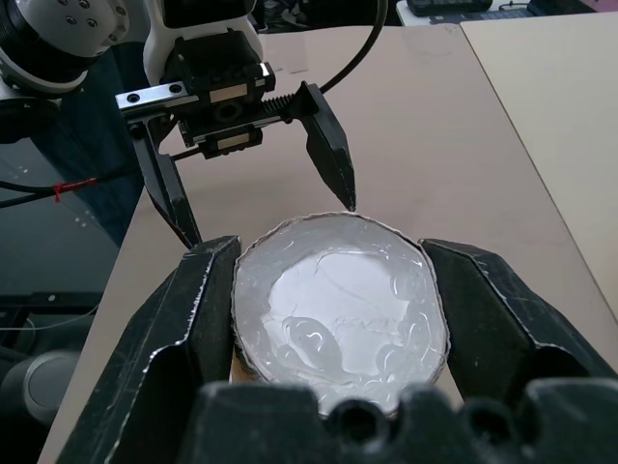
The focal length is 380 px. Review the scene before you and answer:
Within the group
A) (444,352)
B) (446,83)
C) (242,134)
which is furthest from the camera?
(446,83)

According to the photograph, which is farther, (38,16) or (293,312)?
(38,16)

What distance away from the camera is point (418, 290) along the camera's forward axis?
92 millimetres

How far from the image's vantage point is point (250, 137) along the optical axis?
0.733ft

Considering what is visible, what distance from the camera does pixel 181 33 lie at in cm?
18.0

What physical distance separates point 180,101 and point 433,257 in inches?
5.50

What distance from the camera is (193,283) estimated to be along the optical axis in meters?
0.069

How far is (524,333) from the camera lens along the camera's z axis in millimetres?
60

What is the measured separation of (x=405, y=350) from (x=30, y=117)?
33.0cm

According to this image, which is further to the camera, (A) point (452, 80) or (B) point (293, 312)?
(A) point (452, 80)

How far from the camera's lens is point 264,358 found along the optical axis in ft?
0.277

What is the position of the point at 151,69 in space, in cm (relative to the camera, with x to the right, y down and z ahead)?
(-7.9, -8.4, 19.5)

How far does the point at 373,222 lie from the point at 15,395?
466mm

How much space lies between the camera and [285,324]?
90 millimetres

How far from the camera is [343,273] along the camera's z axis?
0.099 m

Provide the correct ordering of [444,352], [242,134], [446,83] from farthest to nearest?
[446,83], [242,134], [444,352]

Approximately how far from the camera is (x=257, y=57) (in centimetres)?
19.6

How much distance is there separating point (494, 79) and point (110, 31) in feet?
1.388

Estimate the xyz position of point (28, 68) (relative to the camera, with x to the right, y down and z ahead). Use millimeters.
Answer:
(-189, -112, 258)

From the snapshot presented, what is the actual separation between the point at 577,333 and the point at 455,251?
0.094 feet

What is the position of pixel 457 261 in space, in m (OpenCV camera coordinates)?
(0.033, 0.006, 0.083)

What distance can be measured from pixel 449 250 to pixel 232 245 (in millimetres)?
51

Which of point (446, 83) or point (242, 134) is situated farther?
point (446, 83)
